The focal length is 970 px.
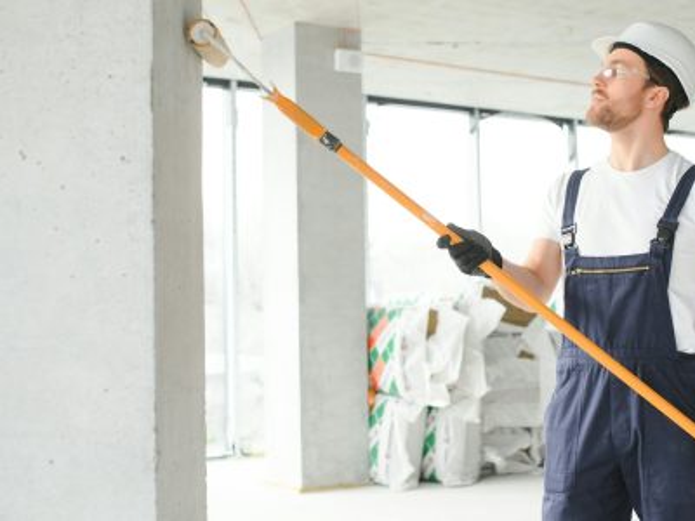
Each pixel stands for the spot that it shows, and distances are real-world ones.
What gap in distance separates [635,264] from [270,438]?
408 cm

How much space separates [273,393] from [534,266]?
142 inches

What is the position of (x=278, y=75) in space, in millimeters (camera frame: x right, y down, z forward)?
(-391, -1056, 5568)

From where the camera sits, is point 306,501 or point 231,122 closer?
point 306,501

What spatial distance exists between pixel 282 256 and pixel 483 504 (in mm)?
1771

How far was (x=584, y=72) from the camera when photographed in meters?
7.11

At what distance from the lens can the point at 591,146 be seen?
898 cm

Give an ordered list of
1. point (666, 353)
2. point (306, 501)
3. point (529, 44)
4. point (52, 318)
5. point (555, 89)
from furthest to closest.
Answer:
point (555, 89)
point (529, 44)
point (306, 501)
point (666, 353)
point (52, 318)

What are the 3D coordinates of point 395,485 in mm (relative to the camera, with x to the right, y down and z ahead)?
(256, 1205, 5205)

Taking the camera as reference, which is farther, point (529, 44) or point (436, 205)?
point (436, 205)

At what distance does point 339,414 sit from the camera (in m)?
5.42

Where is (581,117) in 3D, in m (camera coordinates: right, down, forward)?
(2.10, -1.29, 8.67)

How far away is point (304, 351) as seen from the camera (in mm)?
5375

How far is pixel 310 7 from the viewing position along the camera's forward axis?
17.4ft

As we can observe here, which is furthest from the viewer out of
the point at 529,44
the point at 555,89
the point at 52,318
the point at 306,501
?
the point at 555,89

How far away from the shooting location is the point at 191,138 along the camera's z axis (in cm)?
178

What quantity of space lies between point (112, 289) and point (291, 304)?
3946 mm

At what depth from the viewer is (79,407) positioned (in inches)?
58.1

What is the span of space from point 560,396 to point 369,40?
14.8ft

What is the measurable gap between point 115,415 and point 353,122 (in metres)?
4.19

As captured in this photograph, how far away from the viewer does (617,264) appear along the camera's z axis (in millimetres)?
1897

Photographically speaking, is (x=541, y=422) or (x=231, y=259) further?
(x=231, y=259)

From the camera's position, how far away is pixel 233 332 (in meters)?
6.91
